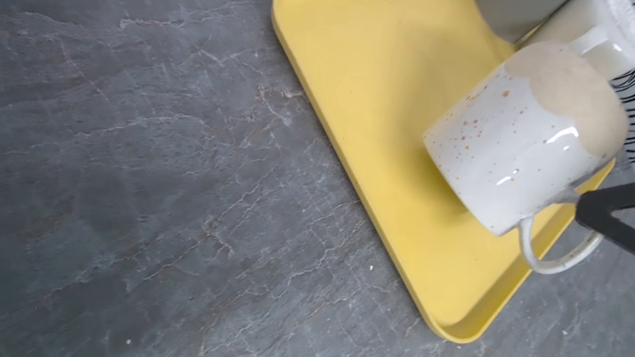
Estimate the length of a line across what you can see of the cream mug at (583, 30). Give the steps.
True size ≈ 8.7 cm
Edge pixels: (562, 7), (623, 73)
Apparent size = √((623 − 562)² + (73 − 7)²) = 90 px
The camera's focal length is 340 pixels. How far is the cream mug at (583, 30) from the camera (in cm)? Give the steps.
Depth = focal length × true size ÷ apparent size = 340 × 8.7 ÷ 90 = 32.9 cm
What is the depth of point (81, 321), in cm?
14.7
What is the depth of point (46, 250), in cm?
14.7
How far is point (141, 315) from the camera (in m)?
0.157
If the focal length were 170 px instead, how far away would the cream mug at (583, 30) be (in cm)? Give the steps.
Depth = focal length × true size ÷ apparent size = 170 × 8.7 ÷ 90 = 16.4 cm
